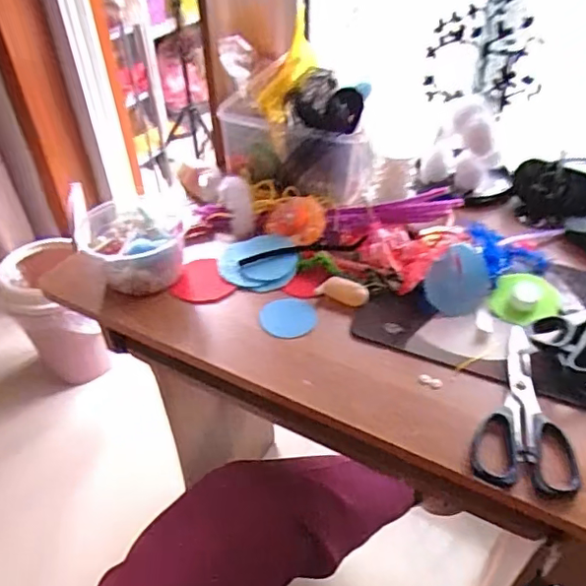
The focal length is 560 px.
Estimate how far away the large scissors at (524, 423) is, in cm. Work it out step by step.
Edge pixels: (510, 327), (577, 493)
Real span across the view ≈ 15.9 cm
Span in the image = √((577 − 510)² + (493 − 327)²) = 179 px
Distance = focal length × real span ÷ span in the image = 560 × 15.9 ÷ 179 = 49.7 cm
